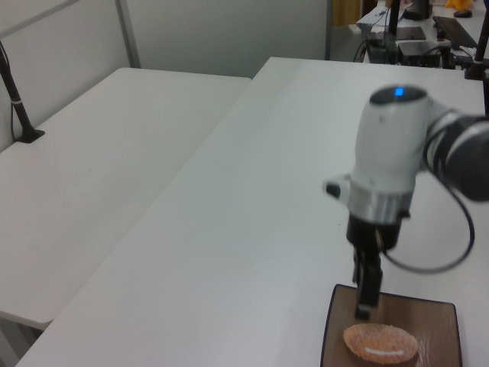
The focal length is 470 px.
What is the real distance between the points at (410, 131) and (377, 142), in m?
0.042
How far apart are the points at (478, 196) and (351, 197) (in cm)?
16.0
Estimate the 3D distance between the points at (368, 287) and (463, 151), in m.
0.227
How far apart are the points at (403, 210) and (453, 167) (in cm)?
9.1
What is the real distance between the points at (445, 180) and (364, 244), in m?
0.141
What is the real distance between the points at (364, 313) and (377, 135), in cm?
27.1
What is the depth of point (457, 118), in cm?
61.2
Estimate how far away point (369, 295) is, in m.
0.658
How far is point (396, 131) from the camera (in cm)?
58.5
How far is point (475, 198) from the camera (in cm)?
58.4
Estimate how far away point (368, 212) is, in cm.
63.9
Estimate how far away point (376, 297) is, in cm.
65.7
